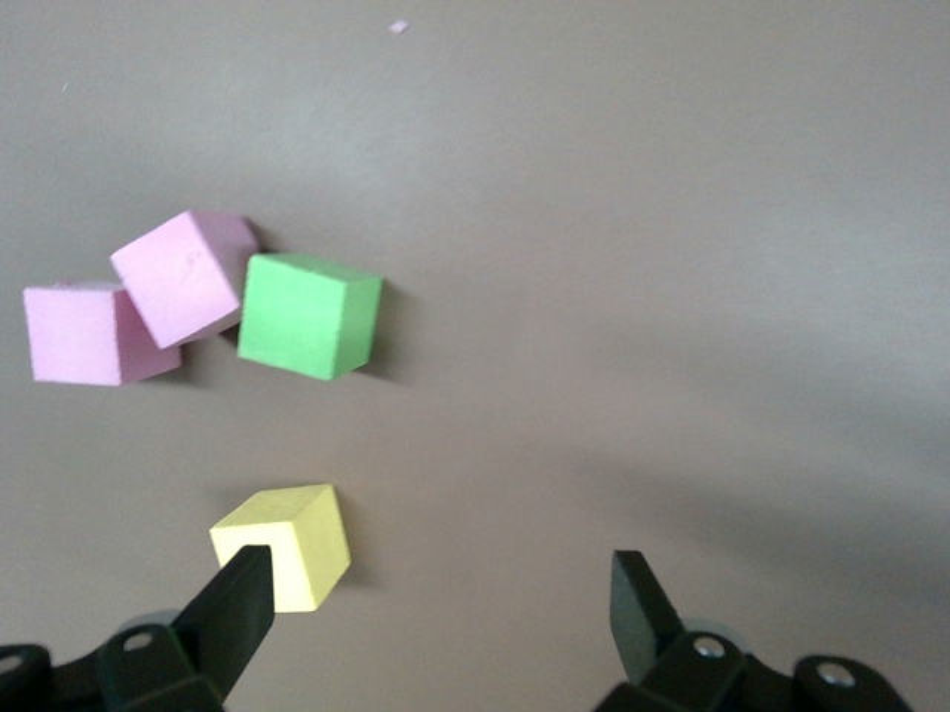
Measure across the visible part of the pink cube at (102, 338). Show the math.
Real size ≈ 6.3 cm
Endpoints: (102, 284), (102, 384)
Size in the image = 384 − 284 = 100 px
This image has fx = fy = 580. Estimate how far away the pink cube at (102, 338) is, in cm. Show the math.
Distance from the camera = focal length × real size / size in the image = 580 × 6.3 / 100 = 36.5 cm
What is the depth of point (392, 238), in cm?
37.3
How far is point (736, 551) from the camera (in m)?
0.379
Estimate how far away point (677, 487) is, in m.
0.377
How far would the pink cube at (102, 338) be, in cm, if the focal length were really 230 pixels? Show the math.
Distance from the camera = focal length × real size / size in the image = 230 × 6.3 / 100 = 14.5 cm
